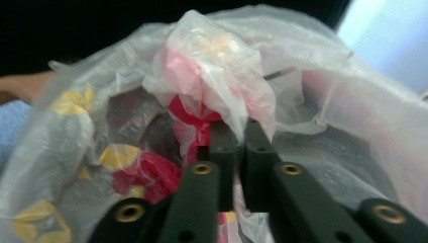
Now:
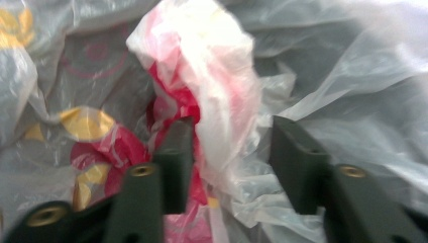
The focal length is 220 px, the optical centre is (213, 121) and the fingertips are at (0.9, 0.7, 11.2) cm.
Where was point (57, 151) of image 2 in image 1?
[101, 184]
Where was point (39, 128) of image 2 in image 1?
[86, 169]
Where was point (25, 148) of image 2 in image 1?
[79, 185]
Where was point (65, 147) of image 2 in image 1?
[106, 180]
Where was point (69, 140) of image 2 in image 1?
[107, 173]
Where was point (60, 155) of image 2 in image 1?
[104, 187]
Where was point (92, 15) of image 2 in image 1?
[128, 82]
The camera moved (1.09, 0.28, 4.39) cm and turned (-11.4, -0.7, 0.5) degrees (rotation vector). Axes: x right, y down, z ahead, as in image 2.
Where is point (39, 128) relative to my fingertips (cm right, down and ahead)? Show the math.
Match in image 1: (86, 169)
Lens distortion: small
Corrected for the turn = (86, 169) rotated by (11.4, 0.7, -0.5) degrees = (93, 125)
Shift in x = 93 − 39 = 54 px
Pixels from centre = 93 − 213 = -120 px
Depth = (focal length × move right − pixels from centre × move ahead) ÷ shift = (220 × 1.09 − (-120) × 4.39) ÷ 54 = (239.8 − (-526.8)) ÷ 54 = 766.6 ÷ 54 = 14.2 cm
Right of the camera = (x − centre x) × depth ÷ focal length = (39 − 213) × 14.2 ÷ 220 = -11.2 cm
Down from the camera = (y − centre y) × depth ÷ focal length = (128 − 121) × 14.2 ÷ 220 = 0.5 cm
From the fingertips = (right, down, depth) − fingertips = (-11.2, 0.5, 14.2) − (0.9, 0.7, 11.2) = (-12.1, -0.2, 3.0) cm
Between the fingers? no
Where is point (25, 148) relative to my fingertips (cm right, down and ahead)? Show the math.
Match in image 1: (79, 185)
Lens distortion: small
Corrected for the turn = (79, 185) rotated by (11.4, 0.7, -0.5) degrees = (88, 140)
Shift in x = 88 − 25 = 63 px
Pixels from centre = 88 − 213 = -125 px
Depth = (focal length × move right − pixels from centre × move ahead) ÷ shift = (220 × 1.09 − (-125) × 4.39) ÷ 63 = (239.8 − (-548.75)) ÷ 63 = 788.55 ÷ 63 = 12.5 cm
Right of the camera = (x − centre x) × depth ÷ focal length = (25 − 213) × 12.5 ÷ 220 = -10.7 cm
Down from the camera = (y − centre y) × depth ÷ focal length = (148 − 121) × 12.5 ÷ 220 = 1.5 cm
From the fingertips = (right, down, depth) − fingertips = (-10.7, 1.5, 12.5) − (0.9, 0.7, 11.2) = (-11.6, 0.8, 1.3) cm
Between the fingers? no
